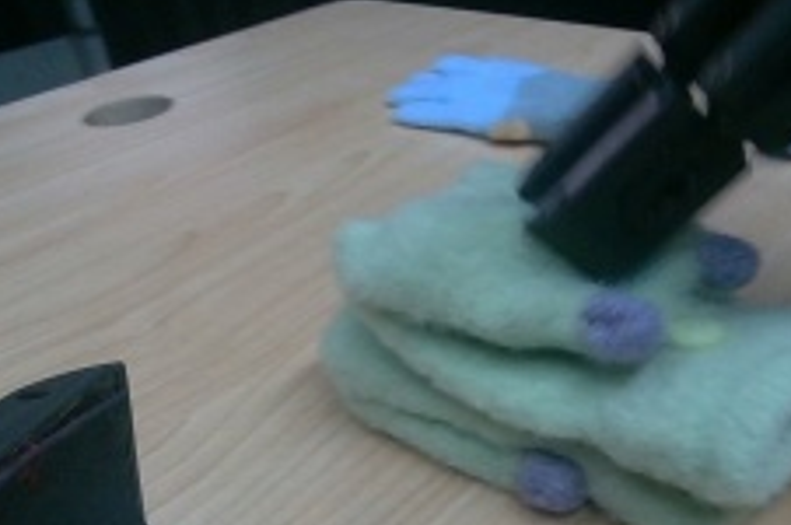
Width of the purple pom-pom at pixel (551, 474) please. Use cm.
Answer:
1.4
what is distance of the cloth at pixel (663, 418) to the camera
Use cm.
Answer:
14.5
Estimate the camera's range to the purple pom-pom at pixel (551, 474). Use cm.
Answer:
16.2
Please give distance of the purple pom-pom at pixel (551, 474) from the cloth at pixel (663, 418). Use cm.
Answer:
2.9
